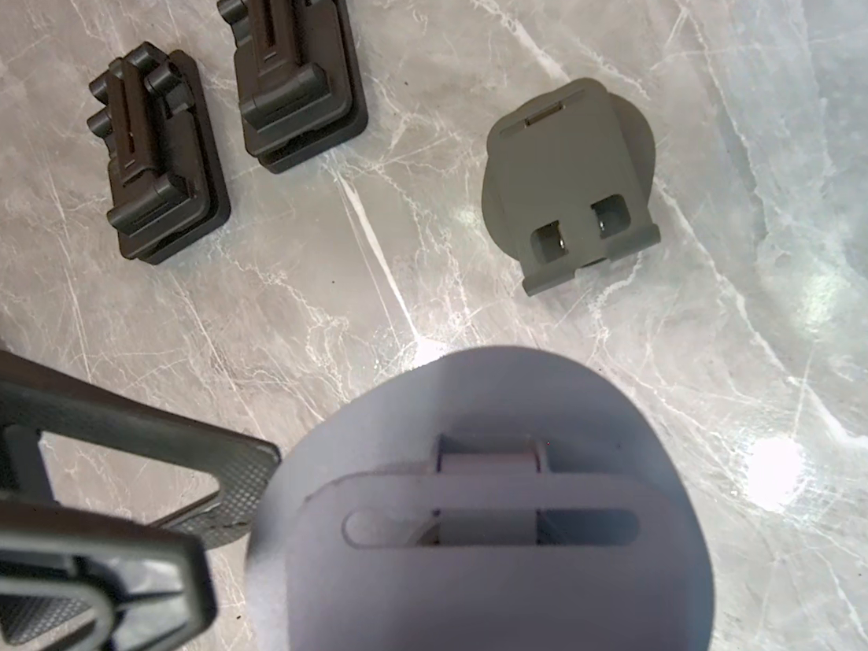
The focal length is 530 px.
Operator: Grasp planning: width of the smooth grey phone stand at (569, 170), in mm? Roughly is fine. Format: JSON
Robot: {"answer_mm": 87}
